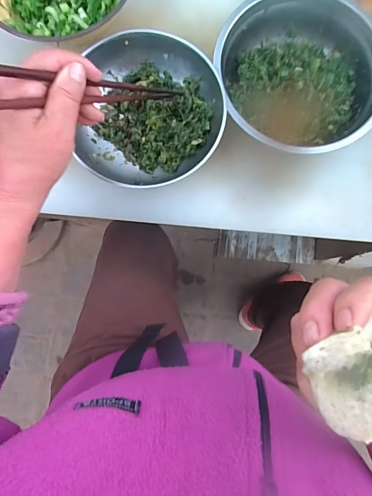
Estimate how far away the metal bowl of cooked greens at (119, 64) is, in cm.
42.5
